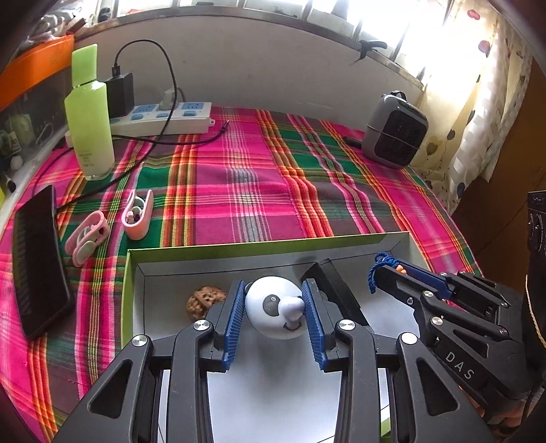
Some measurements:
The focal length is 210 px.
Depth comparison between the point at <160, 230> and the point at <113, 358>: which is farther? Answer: point at <160, 230>
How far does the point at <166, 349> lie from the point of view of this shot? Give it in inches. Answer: 2.5
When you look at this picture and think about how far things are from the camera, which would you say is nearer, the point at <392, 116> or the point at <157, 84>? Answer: point at <392, 116>
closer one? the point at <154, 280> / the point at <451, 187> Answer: point at <154, 280>
